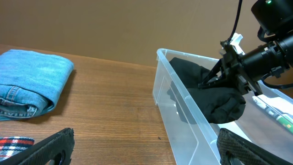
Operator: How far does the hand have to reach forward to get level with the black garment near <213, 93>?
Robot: 15.9 centimeters
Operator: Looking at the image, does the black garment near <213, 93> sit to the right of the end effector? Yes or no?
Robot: Yes
